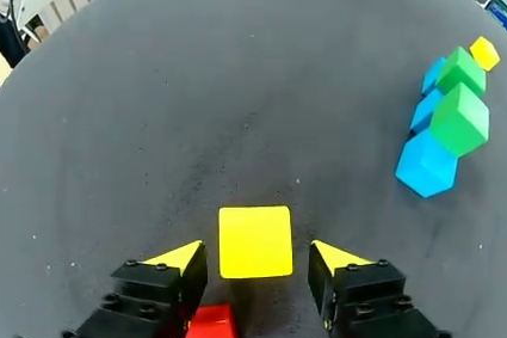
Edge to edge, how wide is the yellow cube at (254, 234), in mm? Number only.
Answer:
29
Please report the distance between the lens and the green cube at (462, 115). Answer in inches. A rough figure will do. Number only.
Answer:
4
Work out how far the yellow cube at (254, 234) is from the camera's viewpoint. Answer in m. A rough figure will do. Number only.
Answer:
0.10
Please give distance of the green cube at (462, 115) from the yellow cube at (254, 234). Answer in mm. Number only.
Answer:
125
